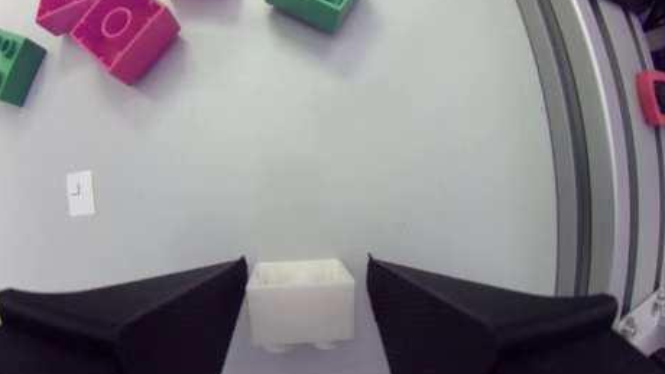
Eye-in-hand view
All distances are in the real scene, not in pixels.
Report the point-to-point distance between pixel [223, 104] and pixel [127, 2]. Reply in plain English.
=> Approximately 6.1 centimeters.
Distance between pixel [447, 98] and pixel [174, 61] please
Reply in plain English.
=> Somewhere around 11.4 centimeters.
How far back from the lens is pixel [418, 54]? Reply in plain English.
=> Close to 12.8 centimeters.
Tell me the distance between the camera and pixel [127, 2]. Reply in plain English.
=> It's roughly 9.7 centimeters from the lens.
